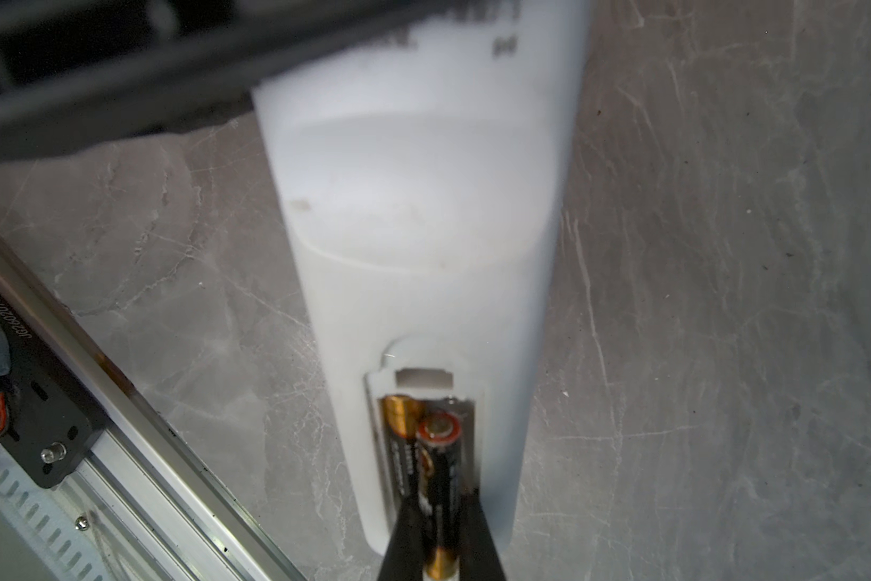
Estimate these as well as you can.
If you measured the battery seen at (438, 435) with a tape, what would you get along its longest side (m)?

0.041 meters.

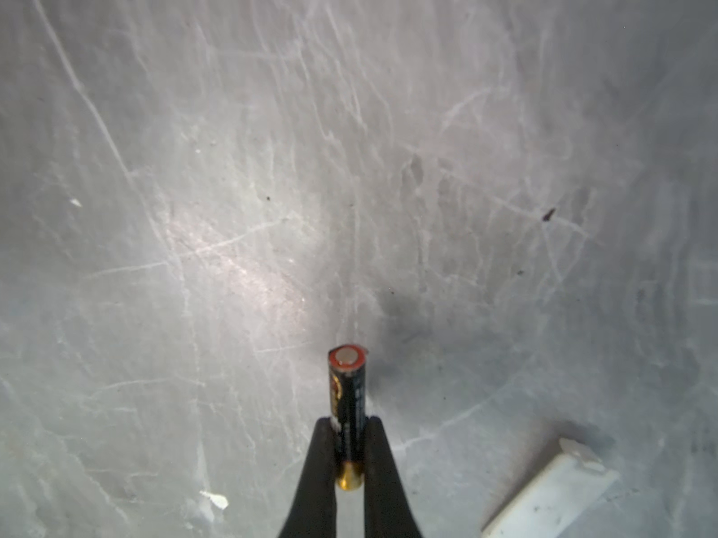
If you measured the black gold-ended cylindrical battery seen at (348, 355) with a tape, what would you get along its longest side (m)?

0.044 meters.

